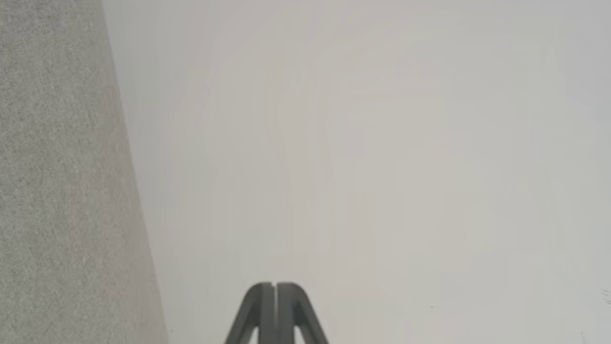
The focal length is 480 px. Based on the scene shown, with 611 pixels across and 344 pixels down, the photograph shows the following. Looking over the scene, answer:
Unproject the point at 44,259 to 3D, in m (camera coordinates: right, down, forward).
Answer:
(-0.139, 0.046, 0.246)

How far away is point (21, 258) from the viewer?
0.226 metres

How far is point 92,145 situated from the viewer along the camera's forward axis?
31.7 centimetres

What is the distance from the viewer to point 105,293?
1.072 feet

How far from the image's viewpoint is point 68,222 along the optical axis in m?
0.274

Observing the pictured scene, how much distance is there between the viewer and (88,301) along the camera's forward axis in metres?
0.295

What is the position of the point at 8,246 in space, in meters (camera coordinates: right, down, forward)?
(-0.139, 0.034, 0.216)

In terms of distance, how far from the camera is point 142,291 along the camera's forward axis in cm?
42.4

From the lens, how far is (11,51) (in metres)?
0.230

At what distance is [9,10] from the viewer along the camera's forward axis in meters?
0.229

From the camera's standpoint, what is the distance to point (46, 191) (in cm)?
25.1
